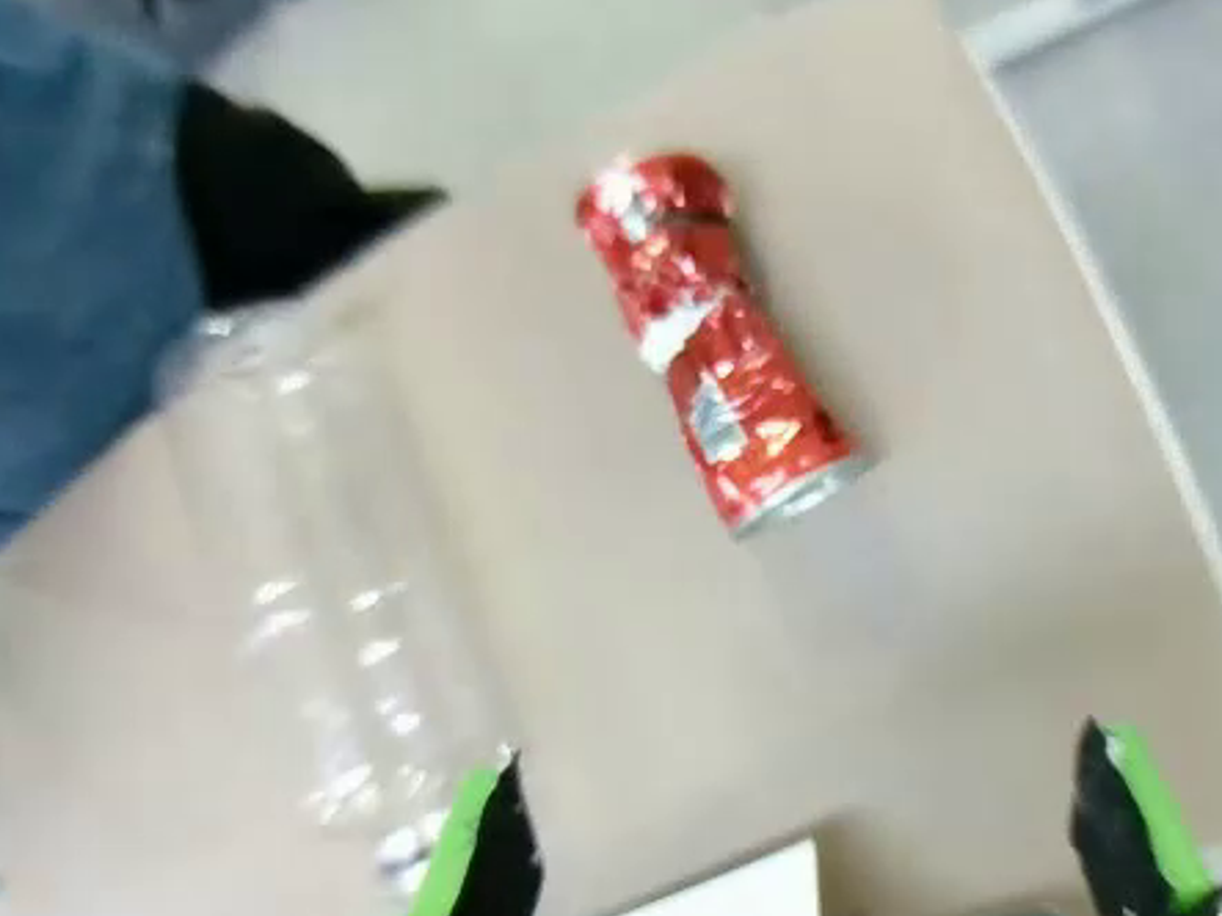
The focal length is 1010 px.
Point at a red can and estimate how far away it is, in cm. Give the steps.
Pixel: (715, 346)
Endpoints: (649, 366), (762, 309)
Size in the image = √((762 - 649)² + (366 - 309)²) = 127 px
True size ≈ 4.1 cm
Depth = focal length · true size / size in the image = 1010 · 4.1 / 127 = 32.6 cm
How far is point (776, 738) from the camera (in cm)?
35.8
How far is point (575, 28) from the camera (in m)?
1.226
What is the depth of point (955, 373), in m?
0.339
